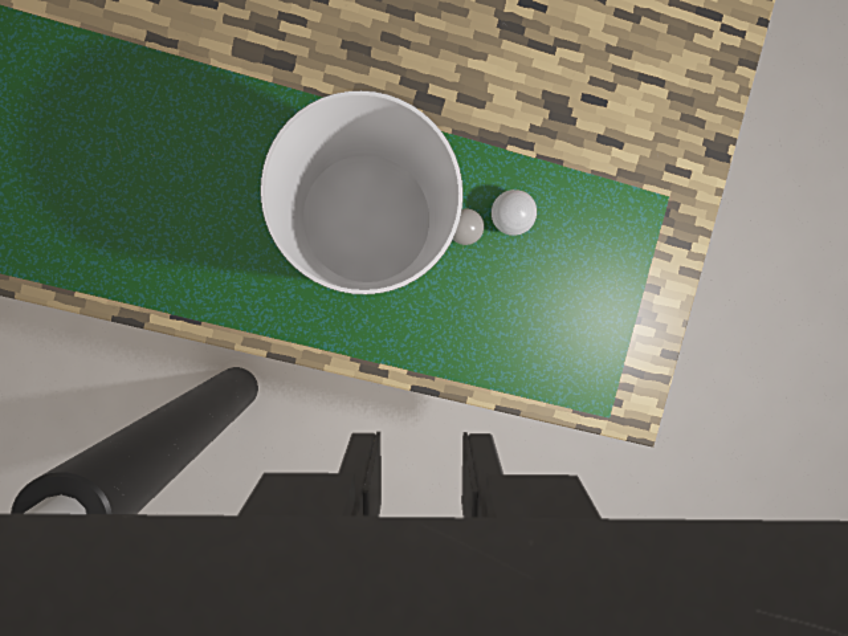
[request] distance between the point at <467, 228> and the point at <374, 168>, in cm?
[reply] 10.8 cm
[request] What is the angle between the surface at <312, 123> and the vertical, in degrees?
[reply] 1 degree
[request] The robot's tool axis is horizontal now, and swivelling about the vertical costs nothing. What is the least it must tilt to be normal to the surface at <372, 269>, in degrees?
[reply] 90 degrees
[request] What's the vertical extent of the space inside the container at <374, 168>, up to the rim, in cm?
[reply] 14.7 cm
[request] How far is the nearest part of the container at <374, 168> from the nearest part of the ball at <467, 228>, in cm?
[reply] 1.3 cm
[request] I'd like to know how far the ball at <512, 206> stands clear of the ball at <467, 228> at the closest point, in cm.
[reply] 1.0 cm
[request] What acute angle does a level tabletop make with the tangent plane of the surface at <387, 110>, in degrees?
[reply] 89 degrees
